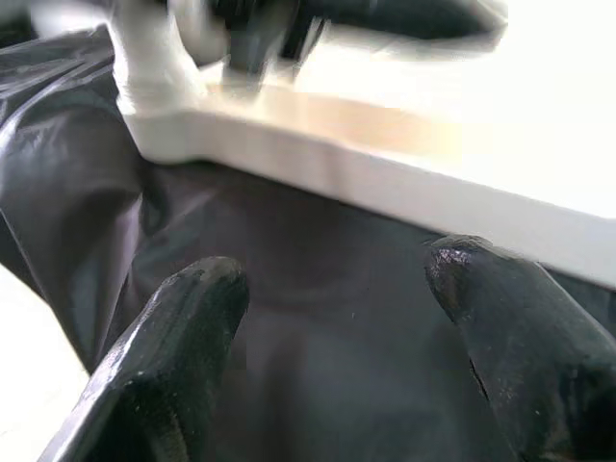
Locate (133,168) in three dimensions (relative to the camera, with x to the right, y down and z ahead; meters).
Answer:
(-0.107, -0.035, 0.237)

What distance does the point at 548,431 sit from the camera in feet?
0.199

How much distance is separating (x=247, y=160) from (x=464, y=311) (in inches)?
6.34

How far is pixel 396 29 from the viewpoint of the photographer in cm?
10.7

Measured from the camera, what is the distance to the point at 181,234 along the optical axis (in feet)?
0.654

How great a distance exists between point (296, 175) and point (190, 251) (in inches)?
2.58

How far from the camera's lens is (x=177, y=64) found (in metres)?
0.214

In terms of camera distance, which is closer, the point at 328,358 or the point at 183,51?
the point at 328,358

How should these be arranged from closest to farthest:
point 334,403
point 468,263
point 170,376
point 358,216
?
point 170,376 < point 468,263 < point 334,403 < point 358,216

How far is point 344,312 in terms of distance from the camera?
15.3 cm

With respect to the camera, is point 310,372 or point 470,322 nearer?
point 470,322

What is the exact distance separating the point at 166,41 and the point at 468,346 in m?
0.208

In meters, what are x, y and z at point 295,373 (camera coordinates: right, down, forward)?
(-0.005, 0.052, 0.138)

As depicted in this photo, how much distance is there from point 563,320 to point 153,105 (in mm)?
222

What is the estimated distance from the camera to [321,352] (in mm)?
142

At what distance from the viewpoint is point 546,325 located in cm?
6.2

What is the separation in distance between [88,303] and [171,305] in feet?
0.444

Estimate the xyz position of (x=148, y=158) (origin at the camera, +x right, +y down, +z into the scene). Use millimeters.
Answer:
(-99, -42, 241)

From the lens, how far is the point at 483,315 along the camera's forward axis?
7.6cm

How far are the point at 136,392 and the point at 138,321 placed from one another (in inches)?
0.70

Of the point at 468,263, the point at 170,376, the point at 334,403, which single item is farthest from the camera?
the point at 334,403

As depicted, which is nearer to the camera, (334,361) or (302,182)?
(334,361)

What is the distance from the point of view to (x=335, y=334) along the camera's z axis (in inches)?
5.79
